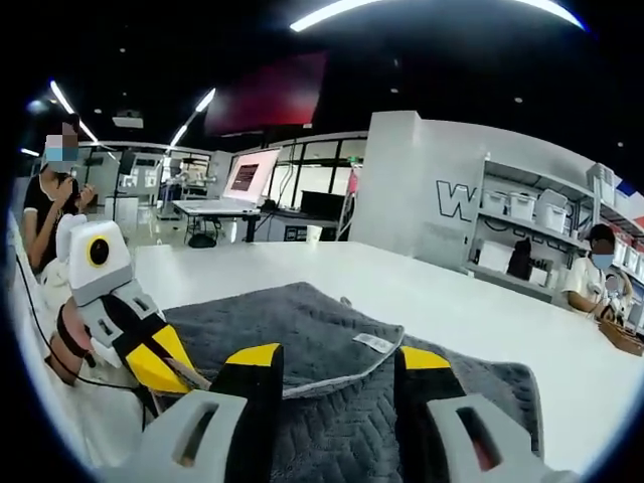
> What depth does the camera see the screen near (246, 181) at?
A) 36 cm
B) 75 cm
B
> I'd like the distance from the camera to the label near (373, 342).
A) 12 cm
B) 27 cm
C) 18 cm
B
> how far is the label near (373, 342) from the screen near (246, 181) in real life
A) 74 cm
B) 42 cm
A
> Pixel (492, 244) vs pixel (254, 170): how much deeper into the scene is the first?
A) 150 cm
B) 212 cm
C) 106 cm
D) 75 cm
C
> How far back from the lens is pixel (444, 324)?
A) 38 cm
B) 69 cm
A
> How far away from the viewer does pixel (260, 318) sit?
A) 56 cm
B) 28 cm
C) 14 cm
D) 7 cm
B
